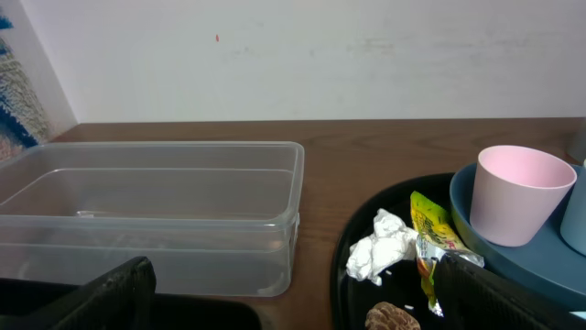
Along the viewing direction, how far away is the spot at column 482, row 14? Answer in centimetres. 50.2 centimetres
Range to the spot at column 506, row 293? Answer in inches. 2.7 inches
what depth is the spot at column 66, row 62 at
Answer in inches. 23.9 inches
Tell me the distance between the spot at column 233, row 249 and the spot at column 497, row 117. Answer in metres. 0.599 metres
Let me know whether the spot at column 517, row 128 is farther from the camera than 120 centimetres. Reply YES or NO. NO
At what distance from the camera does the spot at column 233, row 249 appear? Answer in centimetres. 23.4 centimetres
